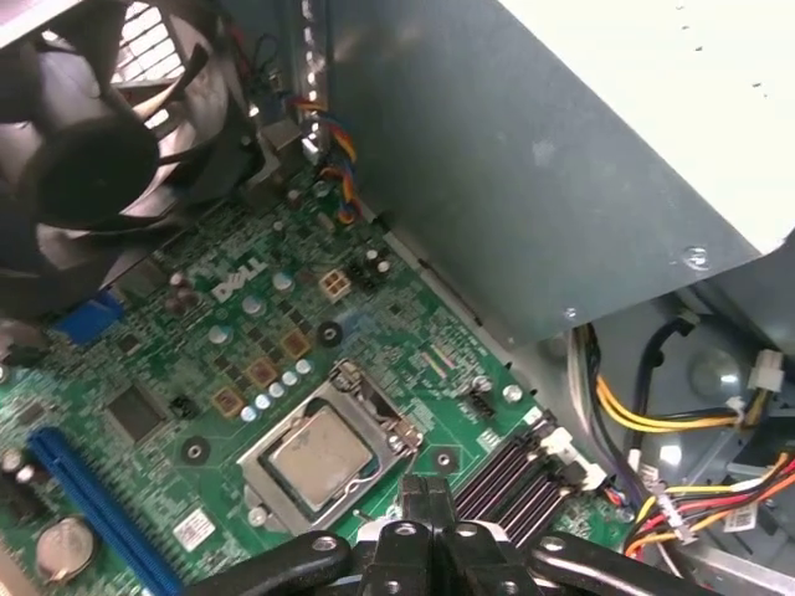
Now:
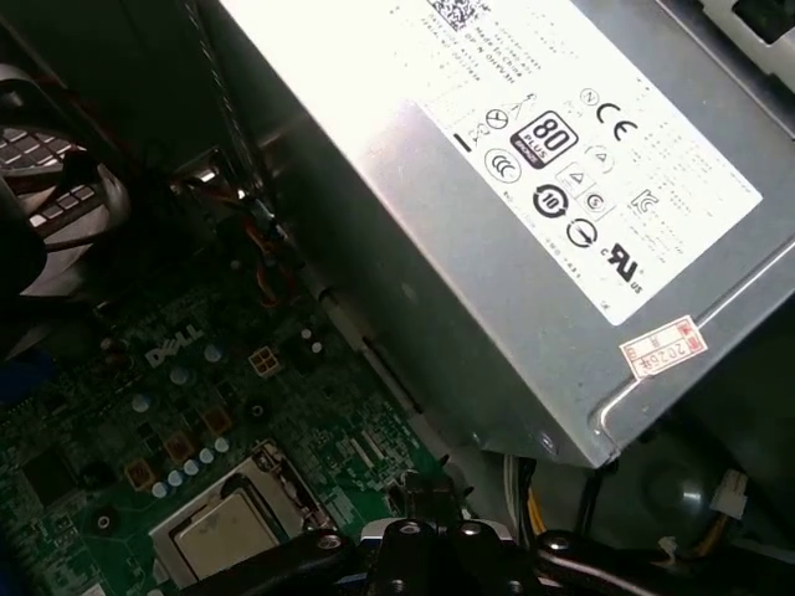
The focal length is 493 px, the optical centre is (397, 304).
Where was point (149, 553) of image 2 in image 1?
[240, 480]
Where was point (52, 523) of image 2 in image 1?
[144, 457]
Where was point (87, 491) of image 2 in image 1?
[175, 423]
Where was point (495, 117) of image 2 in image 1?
out of view
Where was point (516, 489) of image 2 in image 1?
[584, 380]
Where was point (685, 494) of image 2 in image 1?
[722, 380]
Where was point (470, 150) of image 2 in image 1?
out of view
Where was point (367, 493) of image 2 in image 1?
[443, 401]
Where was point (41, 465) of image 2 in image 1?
[125, 403]
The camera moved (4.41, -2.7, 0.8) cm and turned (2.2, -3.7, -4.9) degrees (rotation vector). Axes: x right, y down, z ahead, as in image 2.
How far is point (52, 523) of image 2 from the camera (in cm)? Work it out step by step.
Match in image 1: (144, 457)
Lens distortion: small
Without the rotation = (144, 457) rotated by (-2.2, 3.7, 4.9) degrees = (168, 452)
Parallax in x = 168 − 52 = 116 px
Pixels from centre = 168 − 397 = -229 px
Depth = (focal length × move right − pixels from centre × move ahead) / parallax = (493 × 4.41 − (-229) × 0.8) / 116 = (2174.13 − (-183.2)) / 116 = 2357.33 / 116 = 20.3 cm
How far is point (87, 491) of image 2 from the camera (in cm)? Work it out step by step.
Match in image 1: (175, 423)
Lens distortion: small
Without the rotation = (175, 423) rotated by (-2.2, 3.7, 4.9) degrees = (201, 422)
Parallax in x = 201 − 87 = 114 px
Pixels from centre = 201 − 397 = -196 px
Depth = (focal length × move right − pixels from centre × move ahead) / parallax = (493 × 4.41 − (-196) × 0.8) / 114 = (2174.13 − (-156.8)) / 114 = 2330.93 / 114 = 20.4 cm
